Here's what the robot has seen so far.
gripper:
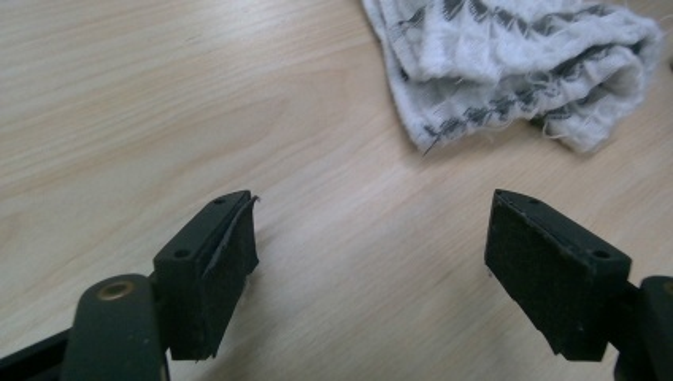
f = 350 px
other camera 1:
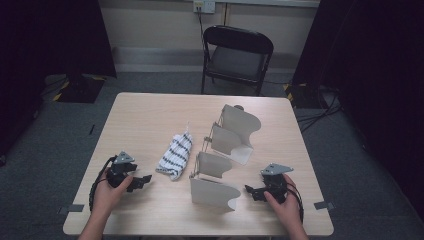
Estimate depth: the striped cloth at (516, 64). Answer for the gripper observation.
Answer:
12.1 centimetres
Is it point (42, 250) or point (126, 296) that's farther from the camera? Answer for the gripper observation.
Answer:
point (42, 250)
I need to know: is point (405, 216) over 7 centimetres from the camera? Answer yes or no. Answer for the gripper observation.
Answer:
yes
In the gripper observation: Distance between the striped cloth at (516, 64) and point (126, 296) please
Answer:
13.4 centimetres
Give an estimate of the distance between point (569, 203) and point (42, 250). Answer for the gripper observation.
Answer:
18.3 centimetres
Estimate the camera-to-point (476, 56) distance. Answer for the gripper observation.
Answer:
12.3 centimetres
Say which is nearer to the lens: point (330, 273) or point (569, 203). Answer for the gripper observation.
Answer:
point (330, 273)
